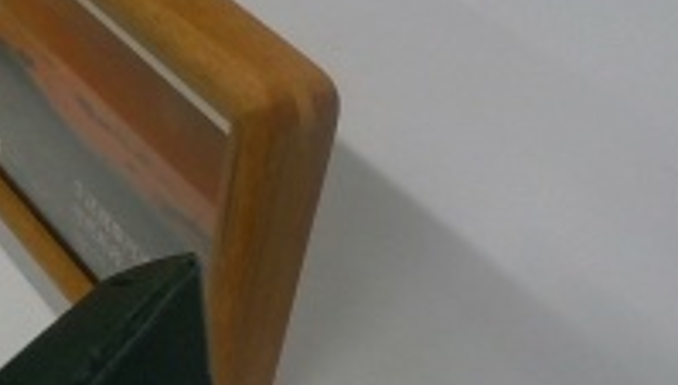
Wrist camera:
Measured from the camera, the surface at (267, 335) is 19.6 centimetres away.
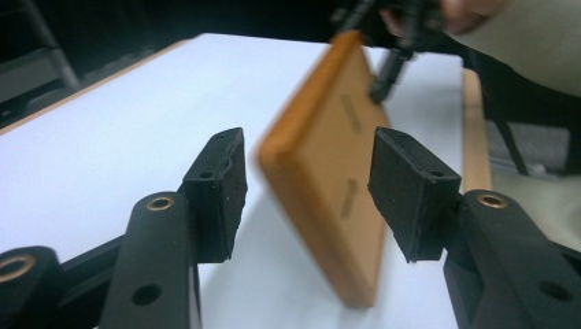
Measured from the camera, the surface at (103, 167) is 31.9 centimetres away.
